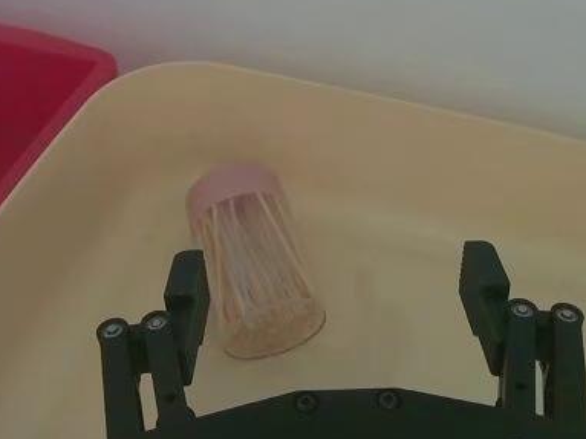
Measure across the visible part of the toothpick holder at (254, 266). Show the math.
Physical size ≈ 9.4 cm
Opposite edges: (228, 165), (280, 354)
Size in the image = √((280 − 228)² + (354 − 165)²) = 196 px
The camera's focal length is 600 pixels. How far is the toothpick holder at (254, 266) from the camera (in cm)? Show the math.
Depth = focal length × physical size ÷ size in the image = 600 × 9.4 ÷ 196 = 28.8 cm
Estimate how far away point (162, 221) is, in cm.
32.6
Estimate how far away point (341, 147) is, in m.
0.320
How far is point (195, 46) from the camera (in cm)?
36.0
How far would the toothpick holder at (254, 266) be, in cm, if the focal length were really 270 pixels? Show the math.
Depth = focal length × physical size ÷ size in the image = 270 × 9.4 ÷ 196 = 12.9 cm
